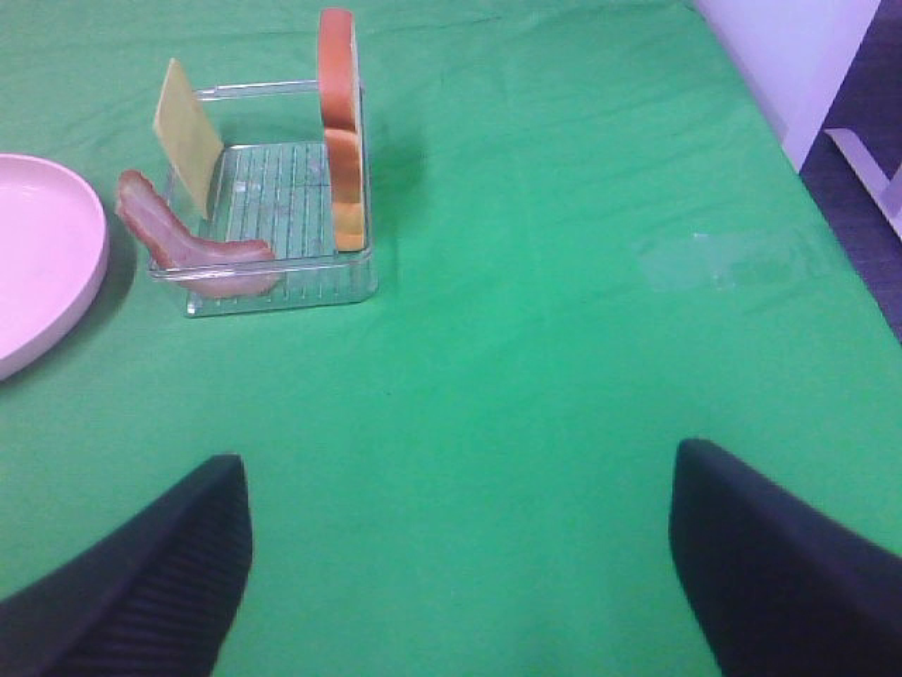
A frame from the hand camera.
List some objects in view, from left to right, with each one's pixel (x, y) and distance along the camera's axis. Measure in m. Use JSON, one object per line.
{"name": "pink plate", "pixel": [54, 243], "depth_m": 0.481}
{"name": "wire dish rack", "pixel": [278, 192], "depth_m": 0.527}

